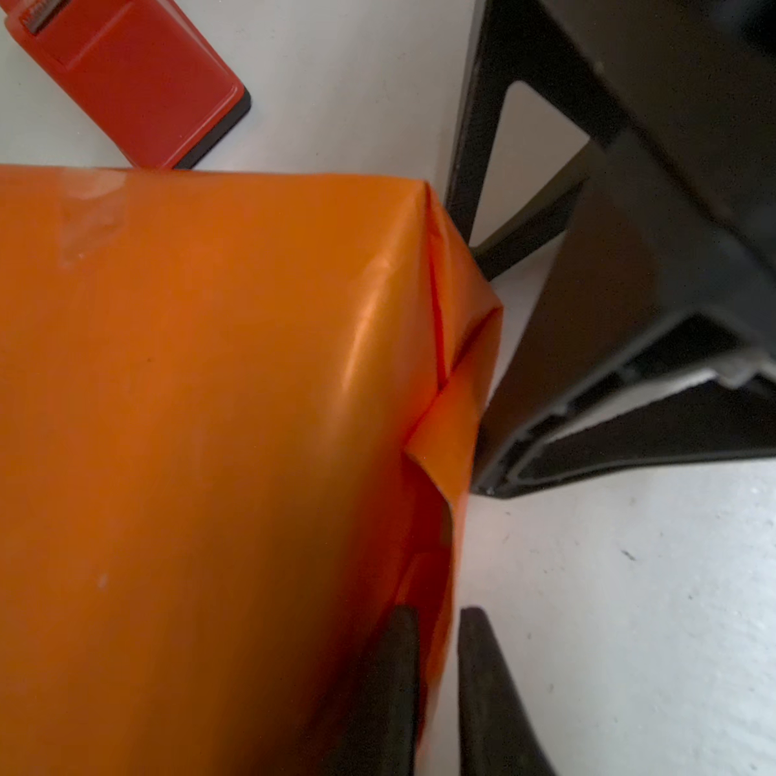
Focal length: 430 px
Tell me the gap between the fingertips and the paper located at (122,403). (in inches) Round it.
That's about 3 inches.
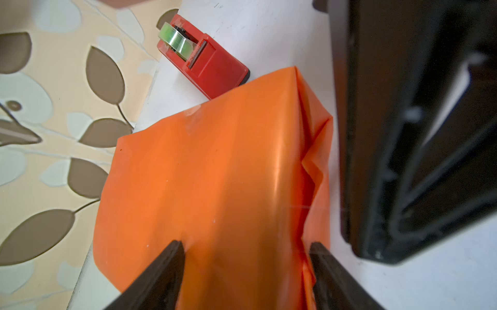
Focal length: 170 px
Tell me the gap between the fingertips and the red tape dispenser located at (204,64). (in inches) Round it.
That's about 7 inches.
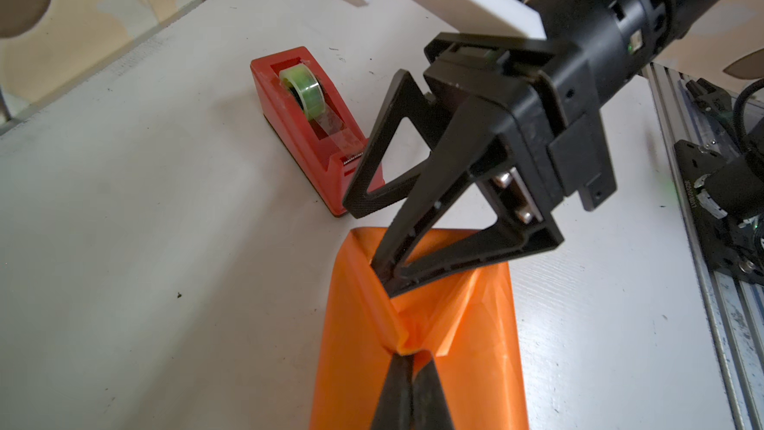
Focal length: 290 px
Tell me the gap between the fingertips and the red tape dispenser located at (310,124). (in inches) Round it.
That's about 9 inches.
